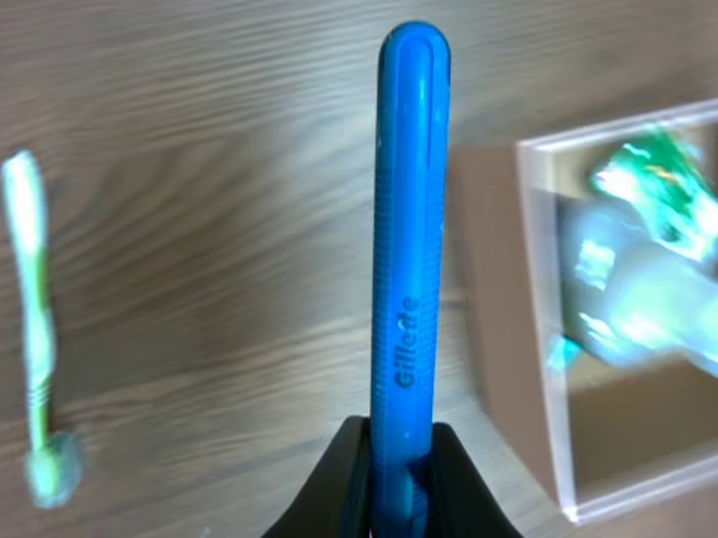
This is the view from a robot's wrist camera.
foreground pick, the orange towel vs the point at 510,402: Orange towel not found.
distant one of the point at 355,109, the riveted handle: Not in this picture.
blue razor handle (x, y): 407,224
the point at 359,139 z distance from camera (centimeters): 28.1
